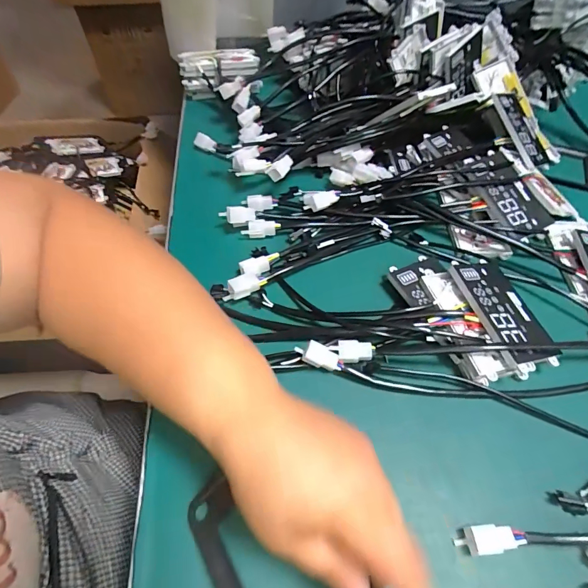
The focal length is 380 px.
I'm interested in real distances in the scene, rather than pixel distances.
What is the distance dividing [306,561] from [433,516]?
135mm

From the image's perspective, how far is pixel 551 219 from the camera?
0.44 meters

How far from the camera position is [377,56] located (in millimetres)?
538

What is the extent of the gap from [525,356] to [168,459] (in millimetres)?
304

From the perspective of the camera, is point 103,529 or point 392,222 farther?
point 392,222

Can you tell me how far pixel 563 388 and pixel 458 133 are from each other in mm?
380

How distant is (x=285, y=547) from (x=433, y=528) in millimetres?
144

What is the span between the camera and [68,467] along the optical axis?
1.085 feet

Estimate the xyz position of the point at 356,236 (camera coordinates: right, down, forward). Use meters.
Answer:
(0.071, -0.065, 0.428)

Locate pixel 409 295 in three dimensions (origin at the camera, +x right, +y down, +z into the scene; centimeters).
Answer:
(11.4, 0.2, 37.1)

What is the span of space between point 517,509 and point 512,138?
16.84 inches

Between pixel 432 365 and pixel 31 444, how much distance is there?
13.93 inches

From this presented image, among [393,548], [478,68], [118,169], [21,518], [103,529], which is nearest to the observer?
[393,548]

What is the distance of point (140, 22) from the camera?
63.44 inches

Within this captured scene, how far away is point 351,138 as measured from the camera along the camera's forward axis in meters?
0.46

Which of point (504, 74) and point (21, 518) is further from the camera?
point (504, 74)

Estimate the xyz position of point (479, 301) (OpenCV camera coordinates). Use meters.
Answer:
(0.171, 0.007, 0.345)

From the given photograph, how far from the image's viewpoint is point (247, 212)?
42.2 centimetres

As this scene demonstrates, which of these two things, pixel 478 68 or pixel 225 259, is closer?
pixel 225 259

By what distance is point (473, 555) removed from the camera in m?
0.26

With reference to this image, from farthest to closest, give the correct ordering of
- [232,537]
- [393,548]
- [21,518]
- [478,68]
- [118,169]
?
[118,169] → [478,68] → [232,537] → [21,518] → [393,548]

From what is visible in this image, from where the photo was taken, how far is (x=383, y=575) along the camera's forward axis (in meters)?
0.18

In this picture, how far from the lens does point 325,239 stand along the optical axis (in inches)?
16.69
